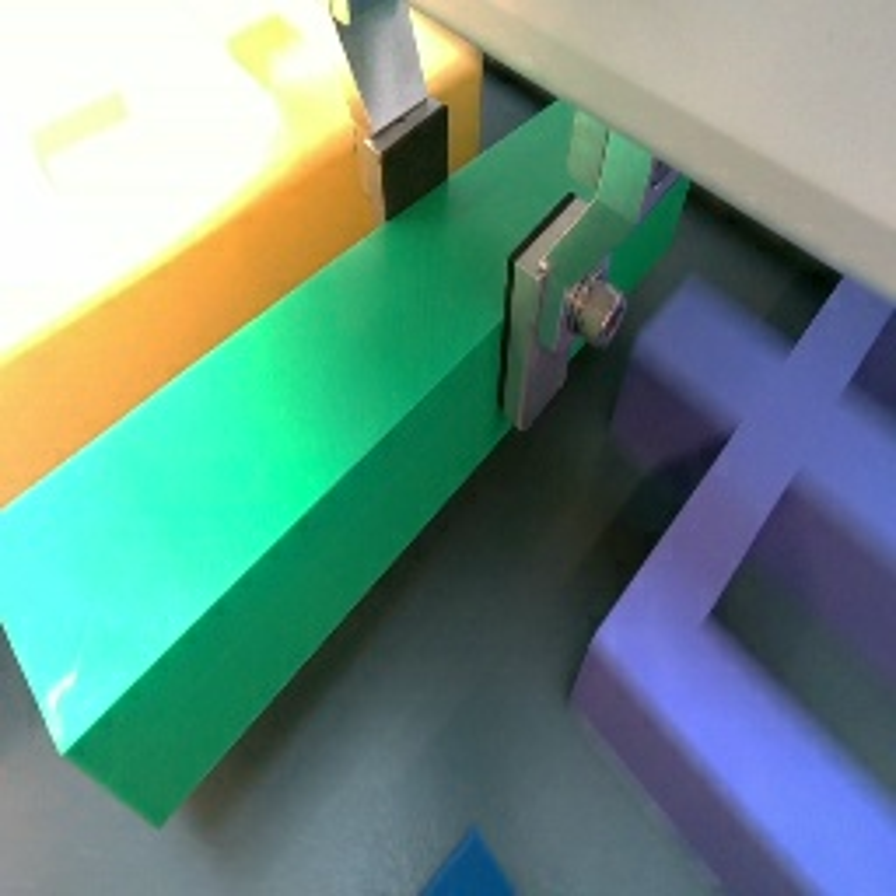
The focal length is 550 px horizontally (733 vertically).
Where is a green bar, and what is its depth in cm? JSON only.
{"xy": [162, 586], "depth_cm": 9.9}
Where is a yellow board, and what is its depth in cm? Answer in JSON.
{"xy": [155, 197], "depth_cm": 14.9}
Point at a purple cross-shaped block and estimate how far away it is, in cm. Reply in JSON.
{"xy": [803, 481], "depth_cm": 13.4}
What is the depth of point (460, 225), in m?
0.16
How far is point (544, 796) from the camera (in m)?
0.13
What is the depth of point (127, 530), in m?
0.10
